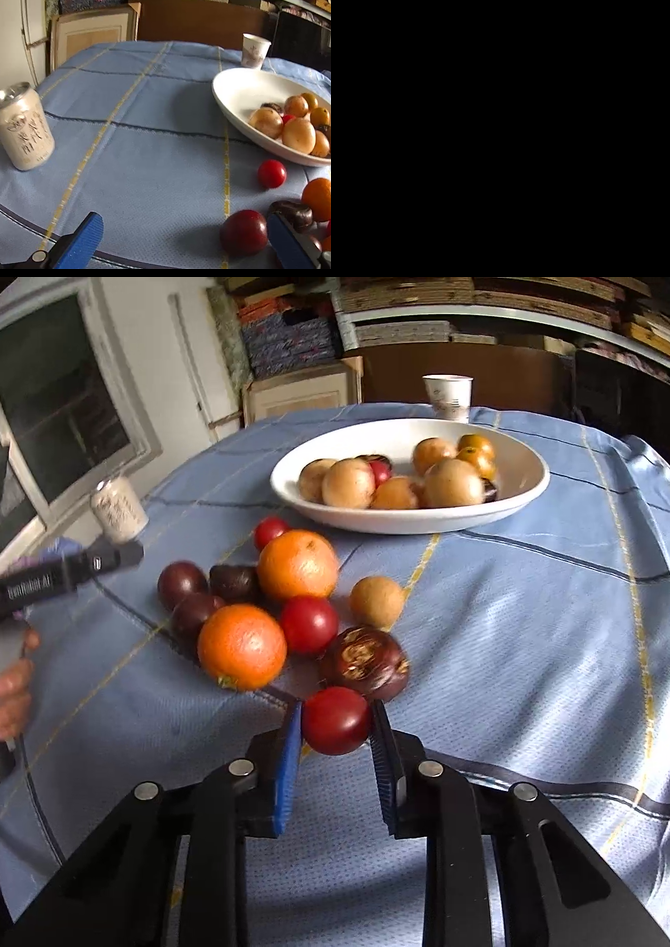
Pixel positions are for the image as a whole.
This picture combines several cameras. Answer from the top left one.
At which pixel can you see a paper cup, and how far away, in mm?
(255, 46), 426 mm

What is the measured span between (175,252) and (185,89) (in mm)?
274

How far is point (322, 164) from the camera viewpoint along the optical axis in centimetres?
18.2

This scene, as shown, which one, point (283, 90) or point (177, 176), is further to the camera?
point (283, 90)

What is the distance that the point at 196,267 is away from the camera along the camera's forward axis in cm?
13.2

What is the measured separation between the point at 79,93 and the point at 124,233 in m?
0.266

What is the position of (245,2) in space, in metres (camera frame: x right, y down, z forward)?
(0.503, -0.914, 1.077)

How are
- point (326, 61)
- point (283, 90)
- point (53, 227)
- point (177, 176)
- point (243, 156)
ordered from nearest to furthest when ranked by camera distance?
1. point (53, 227)
2. point (177, 176)
3. point (243, 156)
4. point (283, 90)
5. point (326, 61)

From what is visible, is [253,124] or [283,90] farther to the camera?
[283,90]

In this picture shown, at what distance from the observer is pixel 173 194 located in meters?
0.188

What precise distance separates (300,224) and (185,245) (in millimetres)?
101

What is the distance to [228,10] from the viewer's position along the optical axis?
3.481 feet

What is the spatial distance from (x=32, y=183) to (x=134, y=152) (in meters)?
0.128

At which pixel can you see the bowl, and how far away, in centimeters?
(227, 97), 30.7 centimeters

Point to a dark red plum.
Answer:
[243, 236]

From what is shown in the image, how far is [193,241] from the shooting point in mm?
151

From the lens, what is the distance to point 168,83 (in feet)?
1.208

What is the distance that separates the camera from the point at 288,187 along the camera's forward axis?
7.55 inches

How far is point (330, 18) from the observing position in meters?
0.889

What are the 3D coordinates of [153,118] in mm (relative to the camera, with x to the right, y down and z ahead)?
(-16, -23, 281)

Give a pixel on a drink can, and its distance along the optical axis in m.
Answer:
(22, 131), 0.174 m
